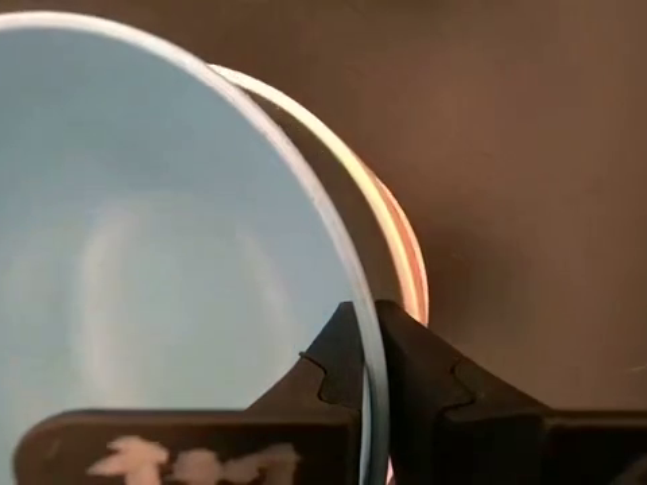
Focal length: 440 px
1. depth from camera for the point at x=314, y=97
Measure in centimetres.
about 25.9 cm
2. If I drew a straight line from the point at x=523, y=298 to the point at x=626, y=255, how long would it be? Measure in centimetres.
about 5.4 cm
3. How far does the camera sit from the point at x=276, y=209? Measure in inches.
about 4.8 in
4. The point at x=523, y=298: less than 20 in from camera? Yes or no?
yes
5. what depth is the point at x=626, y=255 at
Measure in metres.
about 0.223 m
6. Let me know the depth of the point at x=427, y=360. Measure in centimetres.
about 7.3 cm
